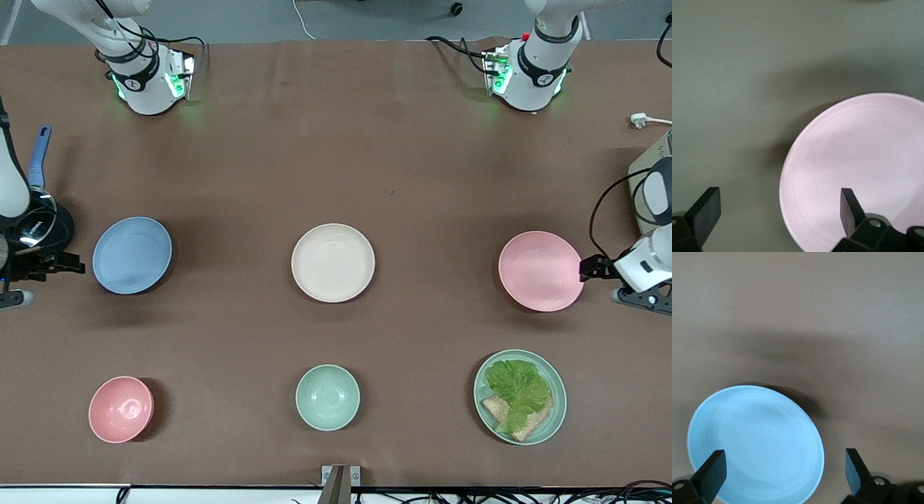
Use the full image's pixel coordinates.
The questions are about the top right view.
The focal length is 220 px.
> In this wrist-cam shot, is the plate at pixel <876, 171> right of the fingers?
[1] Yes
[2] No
1
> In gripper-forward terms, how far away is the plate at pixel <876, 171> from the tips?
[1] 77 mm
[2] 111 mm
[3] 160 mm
1
